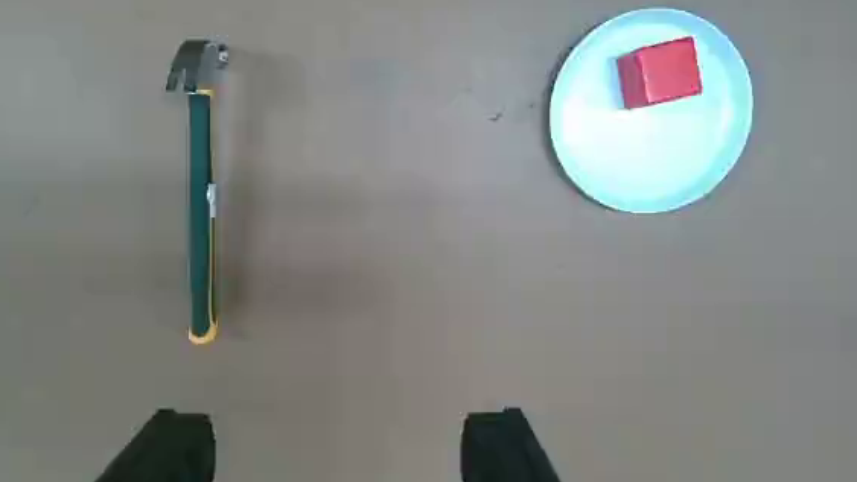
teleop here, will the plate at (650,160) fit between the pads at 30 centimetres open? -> yes
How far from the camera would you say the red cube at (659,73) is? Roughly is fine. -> The z-distance from the camera to the red cube at (659,73) is 49 centimetres.
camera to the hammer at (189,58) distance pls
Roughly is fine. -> Relative to the camera, the hammer at (189,58) sits at a depth of 52 centimetres.
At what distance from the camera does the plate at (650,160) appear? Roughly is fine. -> Relative to the camera, the plate at (650,160) sits at a depth of 55 centimetres.
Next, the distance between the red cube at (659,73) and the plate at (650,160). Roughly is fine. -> The direct distance between the red cube at (659,73) and the plate at (650,160) works out to 9 centimetres.
